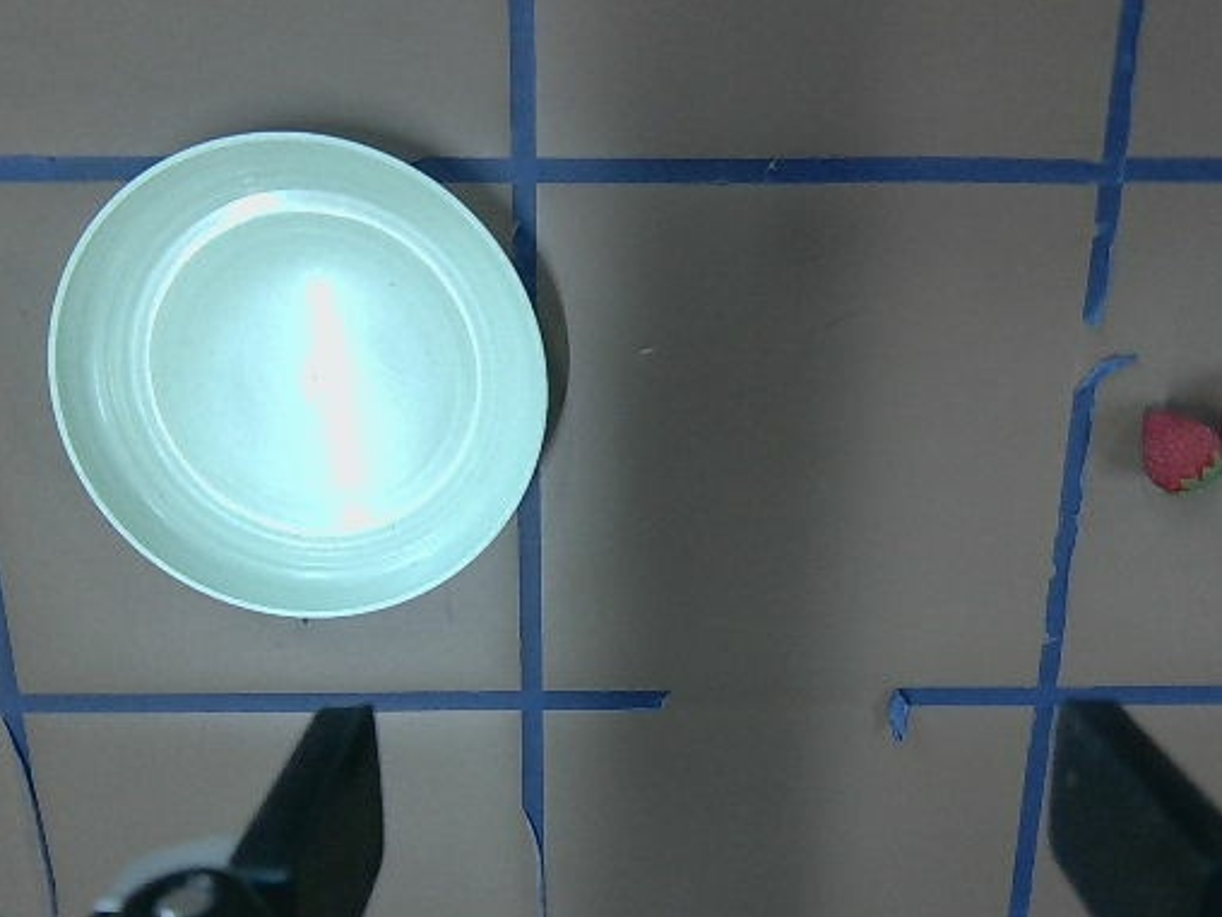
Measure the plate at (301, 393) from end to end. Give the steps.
Real span ≈ 19.6 cm
Endpoints: (49, 374), (544, 374)
Span in the image = 544 − 49 = 495 px
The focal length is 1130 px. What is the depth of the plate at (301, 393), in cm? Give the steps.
Depth = focal length × real span / span in the image = 1130 × 19.6 / 495 = 44.7 cm
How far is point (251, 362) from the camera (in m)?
0.466
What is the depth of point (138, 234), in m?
0.438
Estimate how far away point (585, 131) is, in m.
0.449
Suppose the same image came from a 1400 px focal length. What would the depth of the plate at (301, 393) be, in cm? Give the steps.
Depth = focal length × real span / span in the image = 1400 × 19.6 / 495 = 55.4 cm
